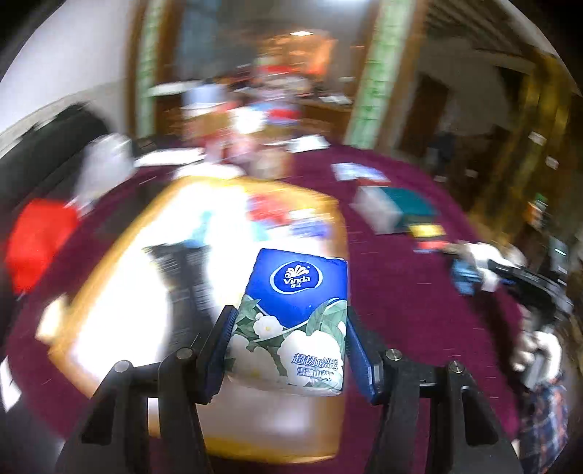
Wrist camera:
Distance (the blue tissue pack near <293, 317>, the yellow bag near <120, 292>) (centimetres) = 19.4
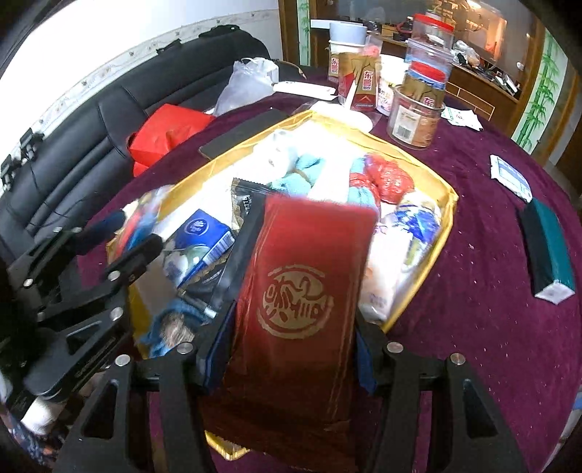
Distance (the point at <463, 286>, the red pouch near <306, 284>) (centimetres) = 19.4
